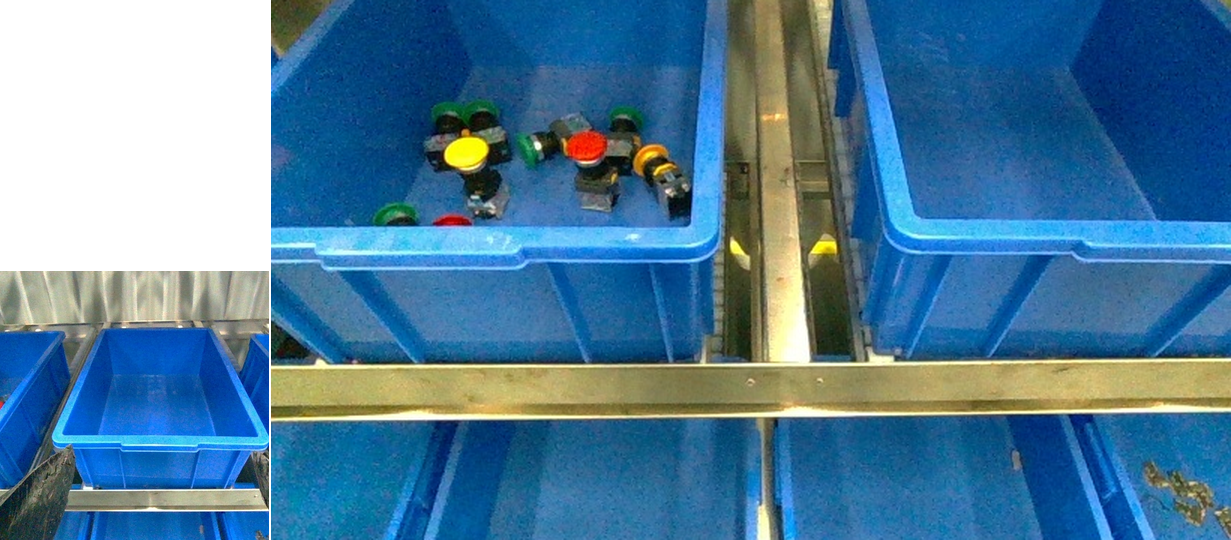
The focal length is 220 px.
Looking at the empty crate at <157, 442> and pixel <59, 460>, what sits nearer the lens is pixel <59, 460>.
Looking at pixel <263, 372> and pixel <239, 456>, what sits nearer the lens is pixel <239, 456>.
Looking at pixel <101, 480> and pixel <252, 368>, what sits nearer the lens is pixel <101, 480>.
From pixel <138, 400> to the empty crate at <157, 442> it is 36.1 centimetres.
The distance from the camera to pixel <138, 400> comes out to 69.7 centimetres.
The distance of pixel <252, 368> from pixel <263, 372> is about 6.8 centimetres.
From the lens, pixel <138, 383> is about 77.2 centimetres away.
